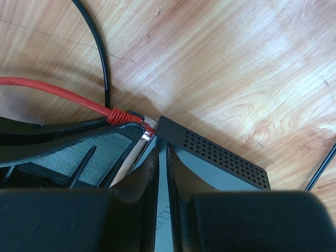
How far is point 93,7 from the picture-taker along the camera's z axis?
0.12m

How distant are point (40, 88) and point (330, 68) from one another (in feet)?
0.61

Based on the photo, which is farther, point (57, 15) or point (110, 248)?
point (57, 15)

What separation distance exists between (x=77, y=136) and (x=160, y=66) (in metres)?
0.07

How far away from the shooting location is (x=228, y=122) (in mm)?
157

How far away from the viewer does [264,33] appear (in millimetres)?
118

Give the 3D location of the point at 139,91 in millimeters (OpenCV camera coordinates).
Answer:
(-21, -25, 154)

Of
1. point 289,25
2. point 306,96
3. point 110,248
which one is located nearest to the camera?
point 110,248

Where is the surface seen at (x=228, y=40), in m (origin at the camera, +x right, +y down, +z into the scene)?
(0.035, -0.050, 0.124)

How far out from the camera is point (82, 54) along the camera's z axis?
0.14 metres

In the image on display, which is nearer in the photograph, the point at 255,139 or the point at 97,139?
the point at 97,139

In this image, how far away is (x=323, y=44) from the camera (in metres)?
0.12

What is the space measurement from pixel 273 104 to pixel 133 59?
0.10 m

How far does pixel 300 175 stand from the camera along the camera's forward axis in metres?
0.17

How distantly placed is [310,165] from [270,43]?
0.10 m

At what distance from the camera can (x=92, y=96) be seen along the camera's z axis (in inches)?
6.42

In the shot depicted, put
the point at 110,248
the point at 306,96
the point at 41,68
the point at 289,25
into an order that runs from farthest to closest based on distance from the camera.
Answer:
the point at 41,68
the point at 306,96
the point at 289,25
the point at 110,248

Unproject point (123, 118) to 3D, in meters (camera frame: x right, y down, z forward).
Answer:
(-0.033, -0.005, 0.155)

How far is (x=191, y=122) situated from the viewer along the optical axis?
6.39 inches

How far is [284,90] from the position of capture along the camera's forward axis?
13.5 centimetres

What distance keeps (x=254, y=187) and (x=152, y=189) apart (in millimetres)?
97

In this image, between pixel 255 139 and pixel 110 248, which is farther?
pixel 255 139

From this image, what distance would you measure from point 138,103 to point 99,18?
6.2 centimetres
